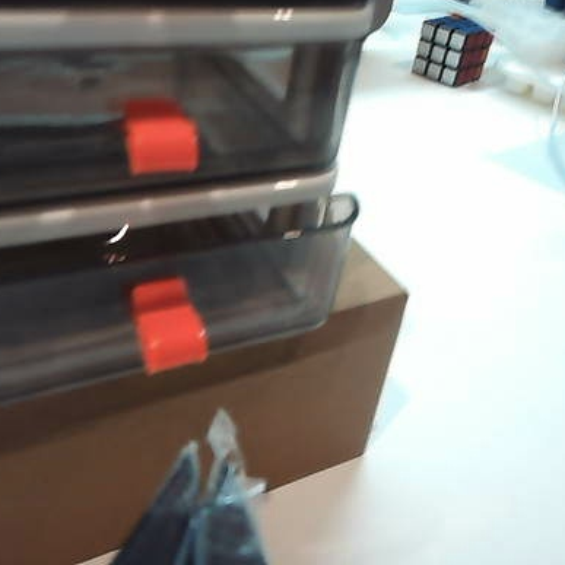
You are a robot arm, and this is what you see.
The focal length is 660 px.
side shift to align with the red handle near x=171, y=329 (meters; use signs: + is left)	+0.019
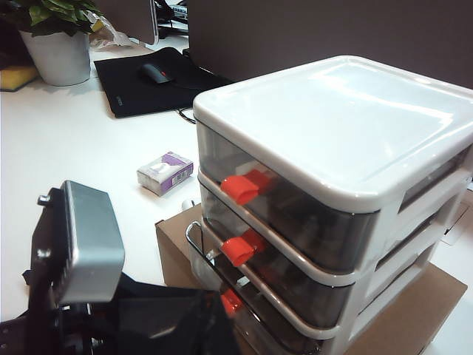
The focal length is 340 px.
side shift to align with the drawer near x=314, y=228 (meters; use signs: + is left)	-0.044
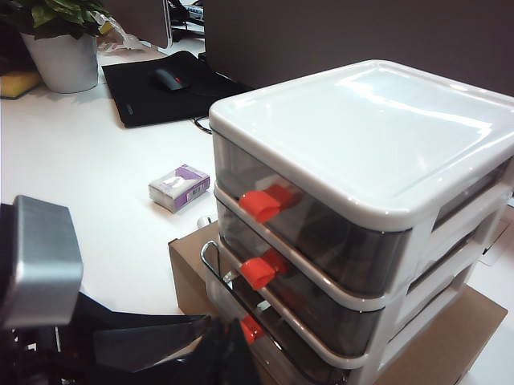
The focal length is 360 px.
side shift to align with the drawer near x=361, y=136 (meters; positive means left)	-0.058
